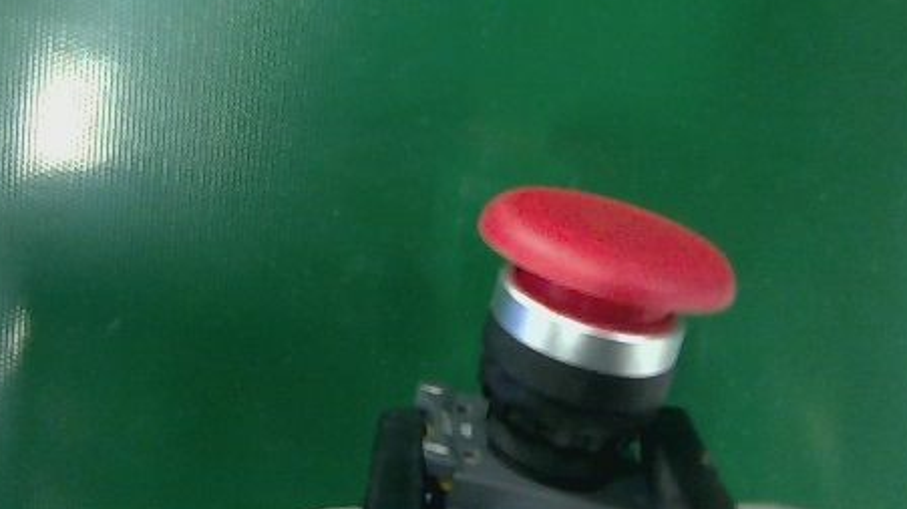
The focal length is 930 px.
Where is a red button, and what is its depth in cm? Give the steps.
Pixel: (610, 264)
Opposite edges: (481, 222), (729, 304)
Size in the image = √((729 − 481)² + (304 − 222)²) = 261 px
True size ≈ 4.0 cm
Depth = focal length × true size ÷ size in the image = 930 × 4.0 ÷ 261 = 14.3 cm
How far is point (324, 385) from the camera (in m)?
0.18
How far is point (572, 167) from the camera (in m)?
0.18
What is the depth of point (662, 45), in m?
0.18
